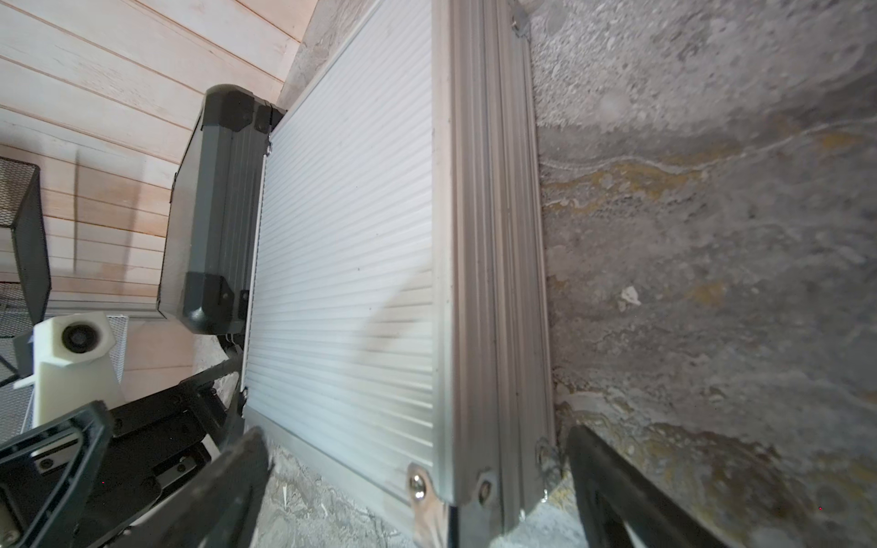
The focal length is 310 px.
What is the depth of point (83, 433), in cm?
15.3
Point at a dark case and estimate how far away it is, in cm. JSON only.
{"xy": [214, 195], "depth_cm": 26.4}
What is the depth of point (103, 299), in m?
0.734
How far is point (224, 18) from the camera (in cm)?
40.7
